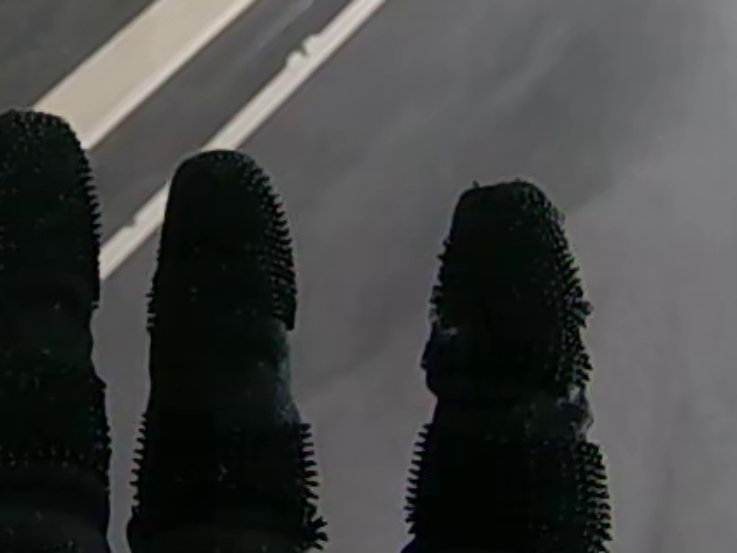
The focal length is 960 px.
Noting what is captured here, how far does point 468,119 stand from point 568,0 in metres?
0.138

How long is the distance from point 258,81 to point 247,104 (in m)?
0.017

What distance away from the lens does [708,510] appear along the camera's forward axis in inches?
28.85

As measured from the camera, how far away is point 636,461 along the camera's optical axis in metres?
0.708

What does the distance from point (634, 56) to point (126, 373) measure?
460mm

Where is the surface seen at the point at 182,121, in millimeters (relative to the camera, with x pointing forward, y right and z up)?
(565, -113, 93)

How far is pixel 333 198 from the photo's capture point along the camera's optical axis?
61.3 centimetres

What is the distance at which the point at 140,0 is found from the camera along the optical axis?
1.833 ft

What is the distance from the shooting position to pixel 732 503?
745 millimetres

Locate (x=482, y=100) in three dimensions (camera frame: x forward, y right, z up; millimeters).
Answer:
(679, 76, 123)

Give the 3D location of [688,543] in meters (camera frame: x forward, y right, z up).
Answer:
(0.722, 0.210, -0.176)

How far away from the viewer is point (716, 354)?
75.6cm

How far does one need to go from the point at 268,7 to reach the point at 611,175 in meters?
0.285

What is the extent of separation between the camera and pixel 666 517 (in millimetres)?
715

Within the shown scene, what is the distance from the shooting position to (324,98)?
2.027 feet

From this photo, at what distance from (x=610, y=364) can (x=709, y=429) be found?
0.095 m

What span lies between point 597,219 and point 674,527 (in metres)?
0.213

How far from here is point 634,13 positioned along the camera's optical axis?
0.762 m
